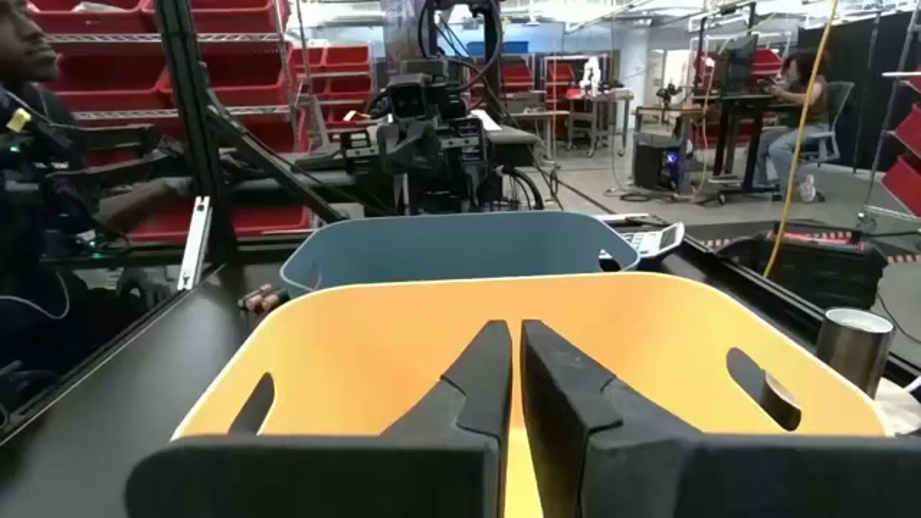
Compute the distance along the gripper's forward axis from the finger tips to the blue bin at [371, 251]. Measure in centimeters. Round it. 37 cm.
lateral delta fingertips to the blue bin at [371, 251]
Measure in centimeters. Round it. Left by 11 cm.
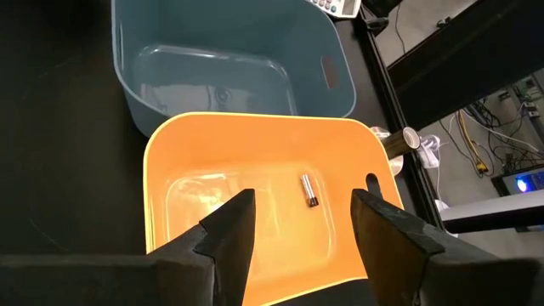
Compute the distance along the gripper's forward axis from the finger tips to the blue bin at [216, 55]. Measure in centimeters. Round it. 36 cm.
lateral delta fingertips to the orange bin at [218, 153]
Measure in centimeters. Round it. Left by 8 cm.
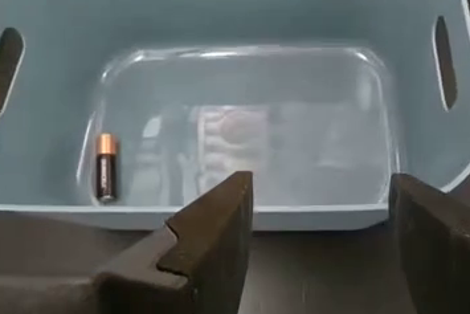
Compute the distance along the gripper's forward axis from the finger tips to the blue bin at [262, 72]. Measure in centimeters. Round it. 26 cm.
lateral delta fingertips to the blue bin
Measure in centimeters. Round it. Left by 3 cm.
